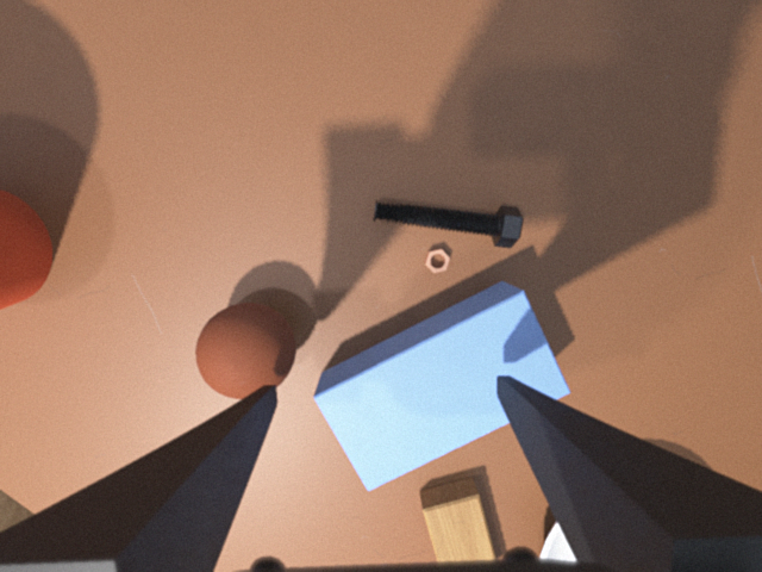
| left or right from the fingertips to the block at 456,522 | Right. |
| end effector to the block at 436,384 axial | 0.5 in. |
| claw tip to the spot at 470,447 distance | 3.0 in. |
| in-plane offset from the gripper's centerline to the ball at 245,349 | Left 2.1 in / up 0.6 in. |
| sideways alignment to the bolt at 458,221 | Right 1.2 in. |
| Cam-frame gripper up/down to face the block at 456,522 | Down. |
